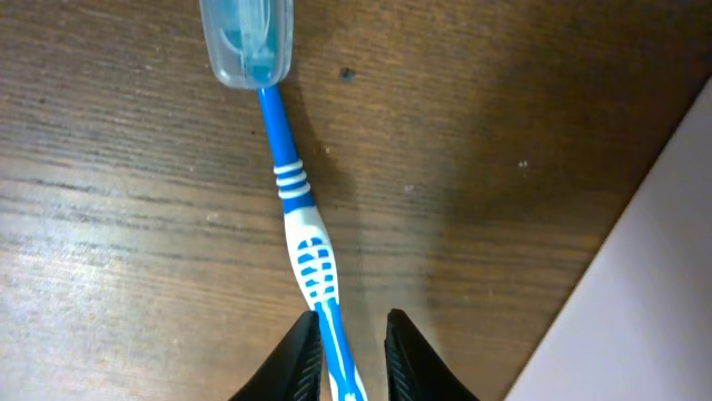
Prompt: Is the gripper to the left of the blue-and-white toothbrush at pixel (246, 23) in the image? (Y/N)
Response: N.

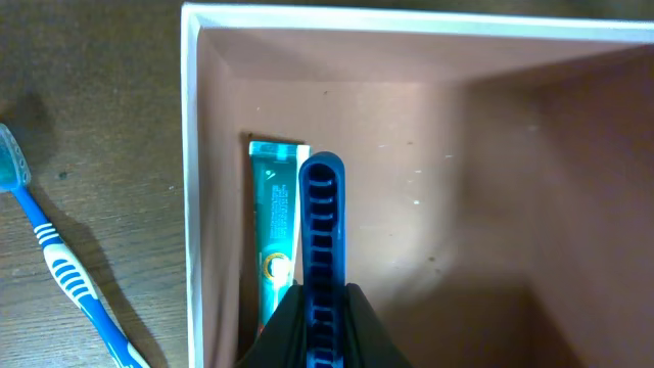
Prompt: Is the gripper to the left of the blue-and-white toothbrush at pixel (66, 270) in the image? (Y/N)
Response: N.

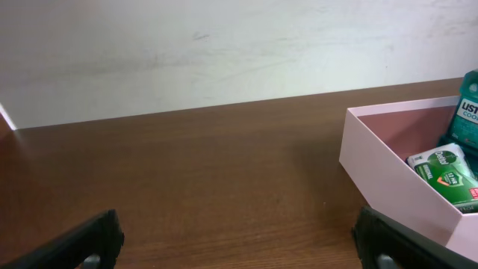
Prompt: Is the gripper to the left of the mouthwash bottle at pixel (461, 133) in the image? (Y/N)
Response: Y.

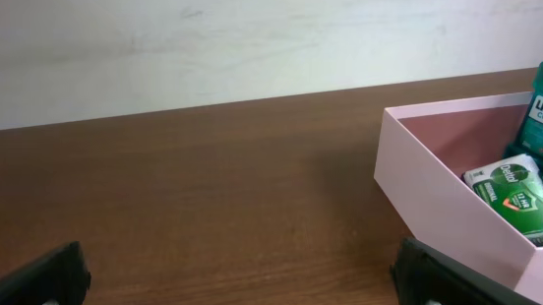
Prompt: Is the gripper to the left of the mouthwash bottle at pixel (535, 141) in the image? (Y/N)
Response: Y.

